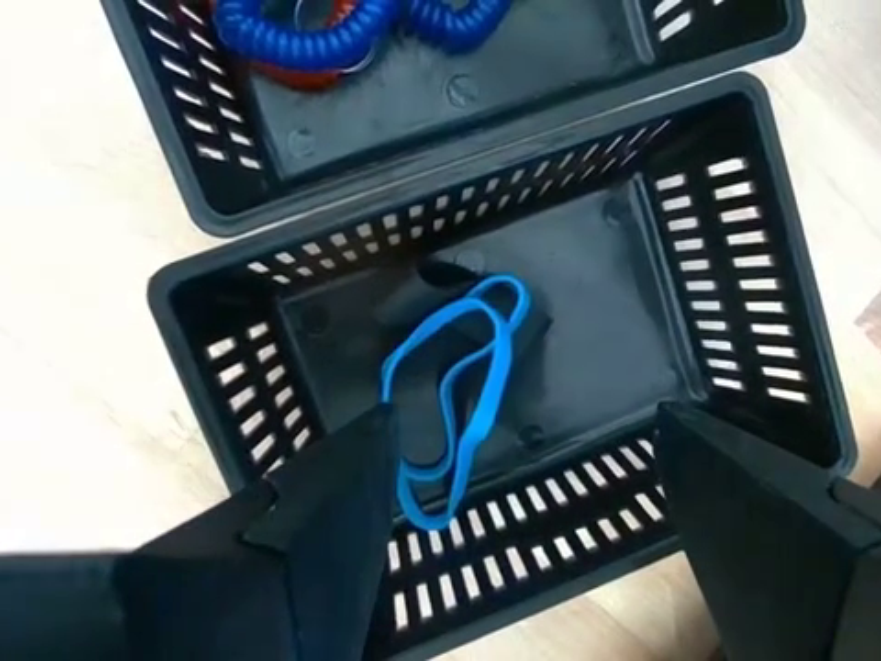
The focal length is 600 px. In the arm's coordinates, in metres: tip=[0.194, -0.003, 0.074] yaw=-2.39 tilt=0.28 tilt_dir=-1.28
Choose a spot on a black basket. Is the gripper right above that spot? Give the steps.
Black basket: at (274, 149)
Going straight down, the gripper lands at: (480, 359)
Gap right in the picture ≈ -0.062 m
Gap up in the picture ≈ 0.064 m
Picture right, in the arm's axes = (cos(yaw), sin(yaw)) = (cos(-2.39), sin(-2.39)) = (-0.731, -0.683)
Picture up, in the arm's axes = (-sin(yaw), cos(yaw)) = (0.683, -0.731)
Move = gap right * picture right + gap up * picture up = -0.062 * (-0.731, -0.683) + 0.064 * (0.683, -0.731) = (0.089, -0.004) m
New position = tip + move = (0.194, -0.003) + (0.089, -0.004) = (0.283, -0.007) m
Distance to move = sqrt(0.089^2 + (-0.004)^2) = 0.089 m
Lined up (within 0.02 m)? 0.089 >= 0.02, so no
